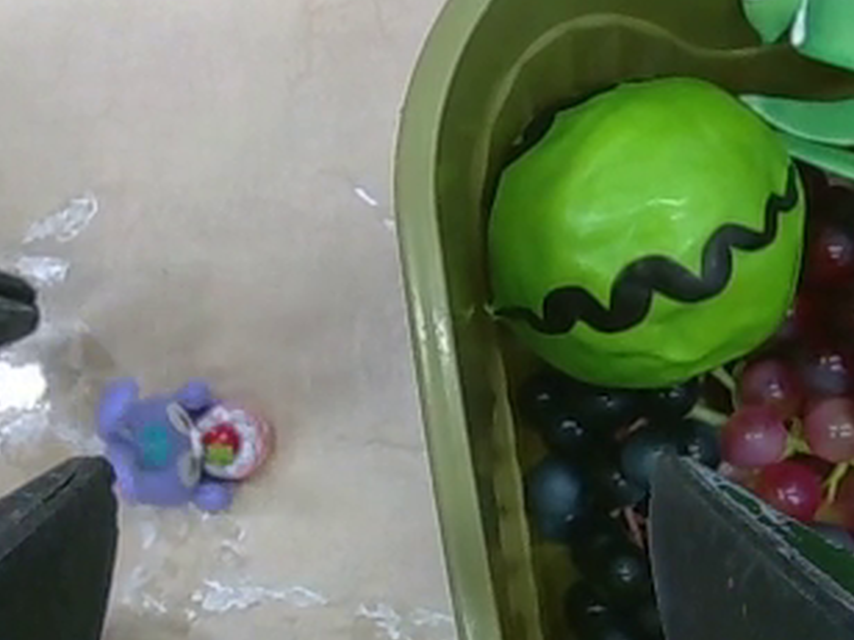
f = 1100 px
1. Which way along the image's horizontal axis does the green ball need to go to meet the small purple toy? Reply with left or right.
Left
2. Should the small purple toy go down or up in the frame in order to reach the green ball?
Up
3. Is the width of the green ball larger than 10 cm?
No
